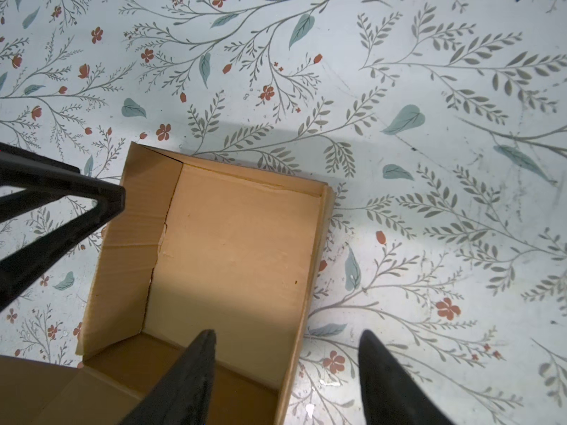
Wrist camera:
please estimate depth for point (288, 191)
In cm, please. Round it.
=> 20cm
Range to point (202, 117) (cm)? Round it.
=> 23cm
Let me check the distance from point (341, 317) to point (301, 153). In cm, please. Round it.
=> 13cm
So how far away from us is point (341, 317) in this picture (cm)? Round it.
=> 19cm
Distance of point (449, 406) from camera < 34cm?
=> yes
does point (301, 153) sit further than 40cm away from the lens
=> no
